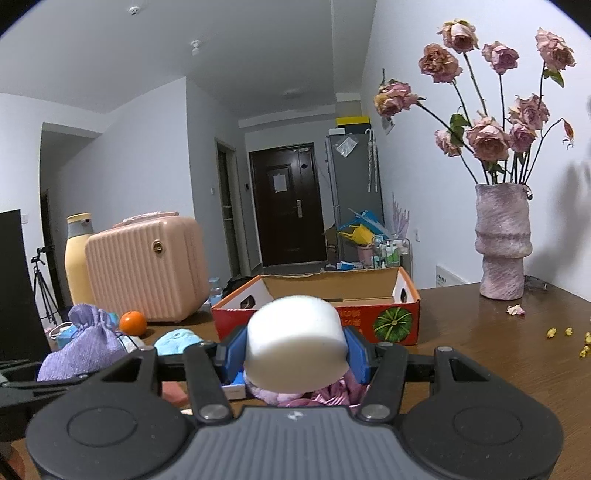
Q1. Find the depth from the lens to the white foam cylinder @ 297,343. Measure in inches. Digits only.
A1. 4.7

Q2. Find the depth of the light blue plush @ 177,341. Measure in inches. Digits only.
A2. 15.9

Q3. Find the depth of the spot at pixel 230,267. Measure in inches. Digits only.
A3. 144.2

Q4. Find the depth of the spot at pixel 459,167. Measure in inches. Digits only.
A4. 38.8

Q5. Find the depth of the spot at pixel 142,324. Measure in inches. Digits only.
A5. 20.2

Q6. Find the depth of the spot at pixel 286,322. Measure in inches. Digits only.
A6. 4.9

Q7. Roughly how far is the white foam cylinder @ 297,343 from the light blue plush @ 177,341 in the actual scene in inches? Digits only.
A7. 13.9

